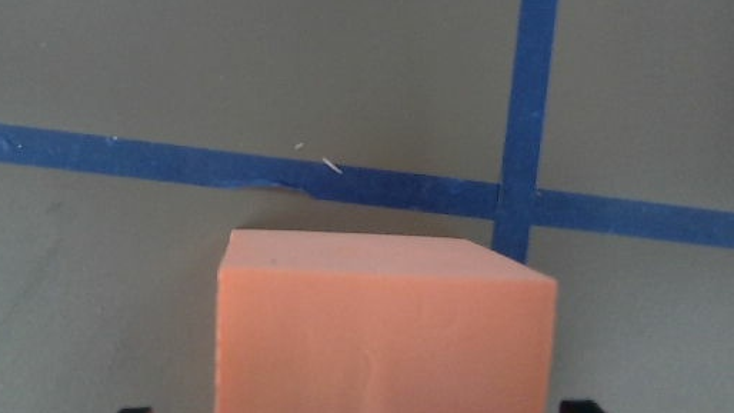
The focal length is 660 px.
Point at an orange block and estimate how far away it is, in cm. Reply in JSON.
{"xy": [383, 360], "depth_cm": 11.7}
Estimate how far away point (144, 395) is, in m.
0.176
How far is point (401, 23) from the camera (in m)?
0.174
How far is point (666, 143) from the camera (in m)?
0.178
